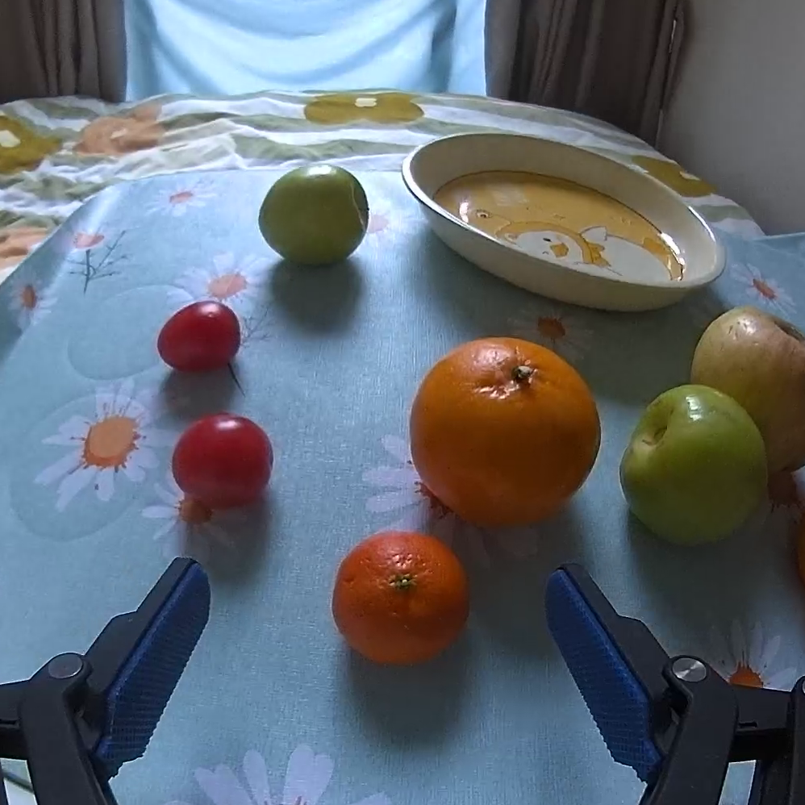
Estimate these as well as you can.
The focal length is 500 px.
Cutting the photo along a vertical line between the green apple at (694,473) and the mandarin at (506,433), which half, right or left, would the green apple at (694,473) end up in?
Answer: Right
From the camera's view, which side of the mandarin at (506,433) faces away from the green apple at (694,473), left or right, so a sideways reach there won't hit the green apple at (694,473)?
Answer: Left
